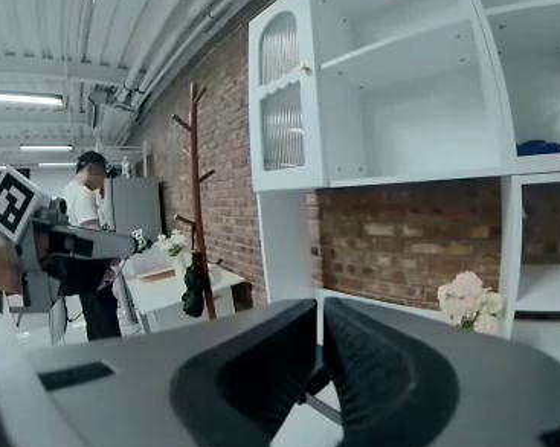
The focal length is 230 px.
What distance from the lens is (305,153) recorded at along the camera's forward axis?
0.580 m

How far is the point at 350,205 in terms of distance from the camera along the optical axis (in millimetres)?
871

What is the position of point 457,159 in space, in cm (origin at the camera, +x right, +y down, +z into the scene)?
(48.5, -16.5, 50.5)

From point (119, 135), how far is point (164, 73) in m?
2.516

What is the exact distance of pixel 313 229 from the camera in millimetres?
1031

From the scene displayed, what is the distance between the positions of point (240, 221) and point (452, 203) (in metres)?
1.153

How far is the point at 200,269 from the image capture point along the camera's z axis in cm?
94.3

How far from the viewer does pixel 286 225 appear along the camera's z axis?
86.7 centimetres

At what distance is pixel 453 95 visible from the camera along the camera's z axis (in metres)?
0.467

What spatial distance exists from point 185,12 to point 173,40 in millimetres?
307

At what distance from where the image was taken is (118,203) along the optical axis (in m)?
2.169

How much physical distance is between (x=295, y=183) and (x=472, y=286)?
19.32 inches

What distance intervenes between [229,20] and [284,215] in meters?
1.549

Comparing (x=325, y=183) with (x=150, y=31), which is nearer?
(x=325, y=183)

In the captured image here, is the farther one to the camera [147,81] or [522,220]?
[147,81]

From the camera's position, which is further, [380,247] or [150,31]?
[150,31]

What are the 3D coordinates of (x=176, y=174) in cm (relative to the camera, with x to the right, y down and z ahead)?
(-101.6, -44.7, 216.1)

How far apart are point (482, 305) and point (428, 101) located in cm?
56.1

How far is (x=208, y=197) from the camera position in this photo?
5.622ft

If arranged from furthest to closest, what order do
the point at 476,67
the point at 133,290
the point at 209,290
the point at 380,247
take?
the point at 133,290 → the point at 209,290 → the point at 380,247 → the point at 476,67

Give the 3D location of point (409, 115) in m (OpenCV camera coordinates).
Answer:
(0.387, -0.322, 0.574)

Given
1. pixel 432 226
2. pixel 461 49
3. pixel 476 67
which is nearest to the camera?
pixel 461 49

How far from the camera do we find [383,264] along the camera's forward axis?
2.663 ft
